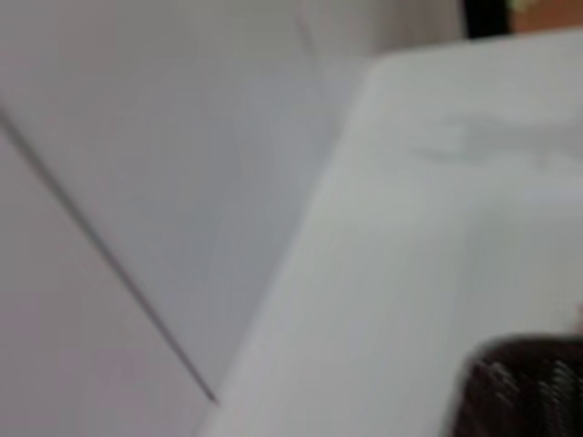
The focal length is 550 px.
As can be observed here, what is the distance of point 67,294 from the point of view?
1.344 ft

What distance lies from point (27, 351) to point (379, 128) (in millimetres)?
568

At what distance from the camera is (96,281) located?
0.431 metres

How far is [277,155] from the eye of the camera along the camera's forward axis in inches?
25.95

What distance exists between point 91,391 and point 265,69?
38.9 cm

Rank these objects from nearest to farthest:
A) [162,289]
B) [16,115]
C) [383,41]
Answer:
[16,115] → [162,289] → [383,41]

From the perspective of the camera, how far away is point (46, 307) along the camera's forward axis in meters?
0.395

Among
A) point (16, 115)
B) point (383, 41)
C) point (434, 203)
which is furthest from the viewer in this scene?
point (383, 41)

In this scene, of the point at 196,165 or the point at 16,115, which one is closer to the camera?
the point at 16,115

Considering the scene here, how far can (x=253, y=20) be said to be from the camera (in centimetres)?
61.4

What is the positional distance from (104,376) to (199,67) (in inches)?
11.52

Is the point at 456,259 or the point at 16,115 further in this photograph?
the point at 456,259

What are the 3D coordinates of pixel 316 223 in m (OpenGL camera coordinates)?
(0.039, -0.003, -0.702)

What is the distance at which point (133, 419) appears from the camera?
471 millimetres

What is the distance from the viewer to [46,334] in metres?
0.396

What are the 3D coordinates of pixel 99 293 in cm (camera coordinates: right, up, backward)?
(-14.5, -5.7, -43.5)

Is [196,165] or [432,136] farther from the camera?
[432,136]

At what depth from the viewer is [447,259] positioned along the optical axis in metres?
0.598

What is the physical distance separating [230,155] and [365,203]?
0.676 feet

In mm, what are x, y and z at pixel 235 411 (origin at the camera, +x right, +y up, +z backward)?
(-48, -184, -538)

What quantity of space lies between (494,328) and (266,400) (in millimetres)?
226

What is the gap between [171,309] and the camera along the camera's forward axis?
0.503 meters

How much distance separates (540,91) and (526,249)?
0.920ft
